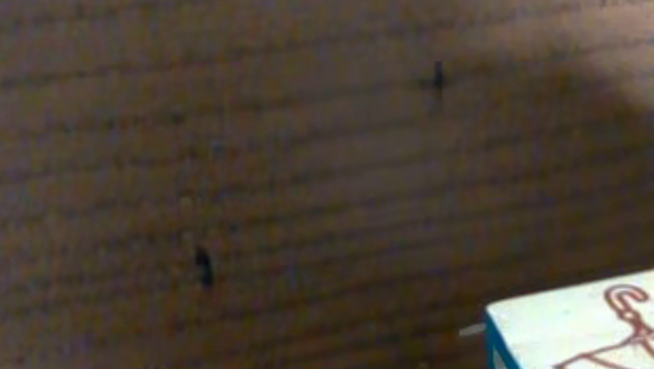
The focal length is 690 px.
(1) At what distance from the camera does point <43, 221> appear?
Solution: 8.6 centimeters.
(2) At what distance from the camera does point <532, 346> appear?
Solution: 7.4 centimeters.
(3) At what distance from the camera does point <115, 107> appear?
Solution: 8.5 centimeters.
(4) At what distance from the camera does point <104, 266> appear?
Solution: 8.7 centimeters.
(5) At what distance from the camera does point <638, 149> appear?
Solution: 9.8 centimeters.
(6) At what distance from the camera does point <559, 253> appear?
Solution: 9.8 centimeters.
